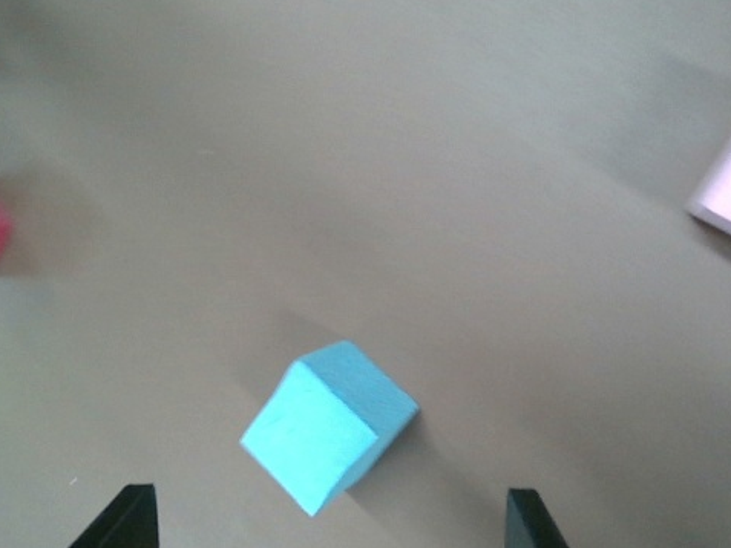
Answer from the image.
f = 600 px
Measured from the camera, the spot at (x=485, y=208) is 0.32 metres away.
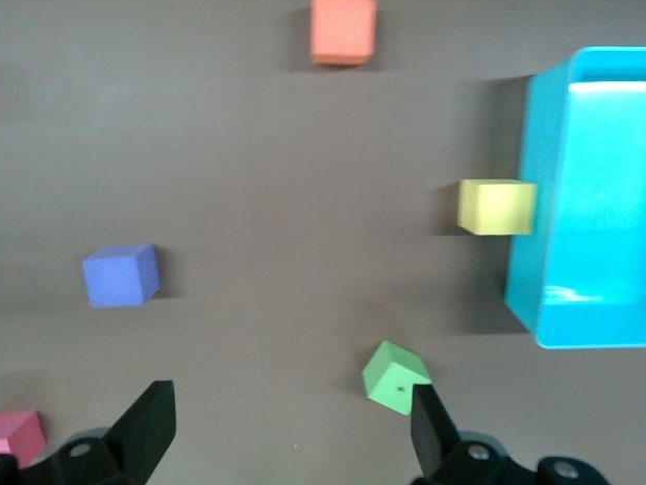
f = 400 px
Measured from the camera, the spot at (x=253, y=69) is 0.47 metres away.
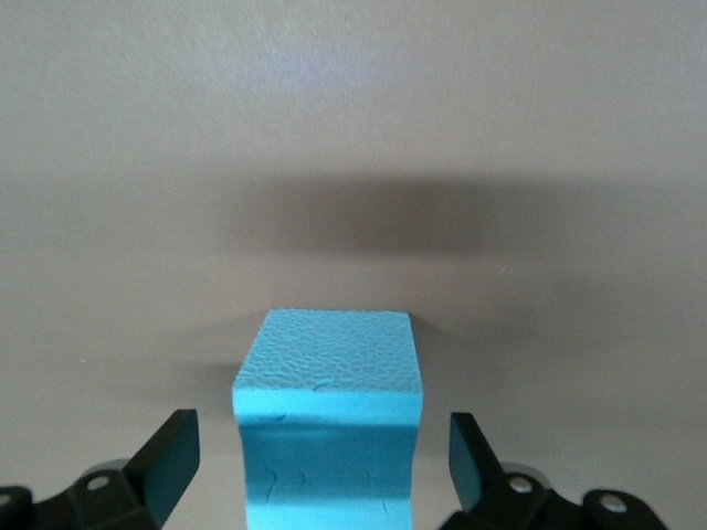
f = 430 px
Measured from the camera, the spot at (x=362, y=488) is 0.15 metres away.
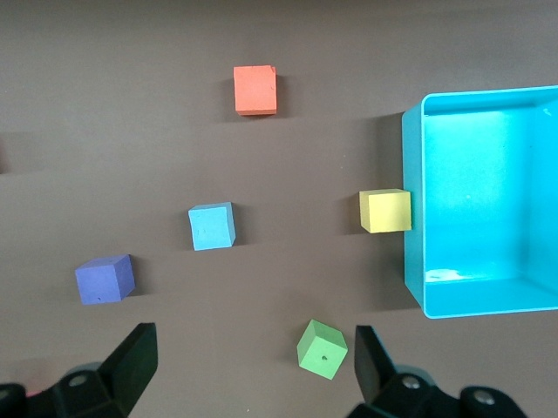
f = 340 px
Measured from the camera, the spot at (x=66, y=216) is 0.57 metres away.
